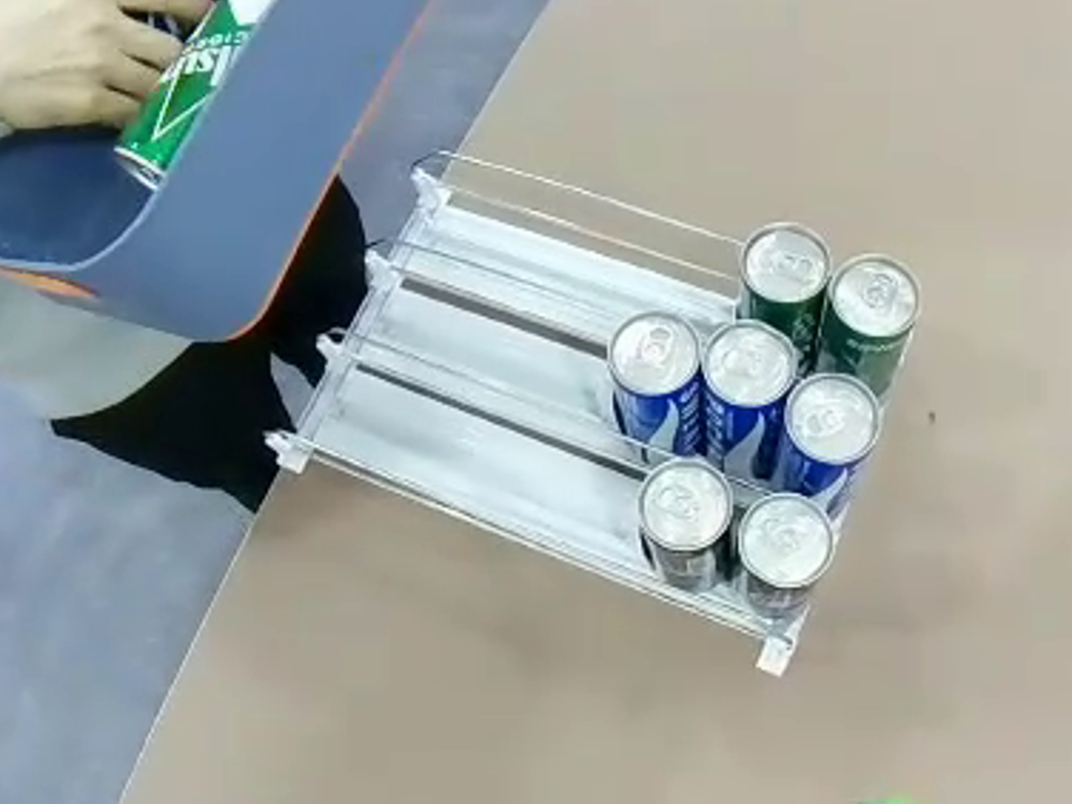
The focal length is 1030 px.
Input: The green can at pixel (x=161, y=118) lands on which side, right or left, if the image is flipped side-to-side?
Output: Right.
Input: Suppose a gust pushed the green can at pixel (x=161, y=118) leftward in the camera's view. Would that bring it nearer to the blue can at pixel (x=751, y=360) side to side?
Output: No.
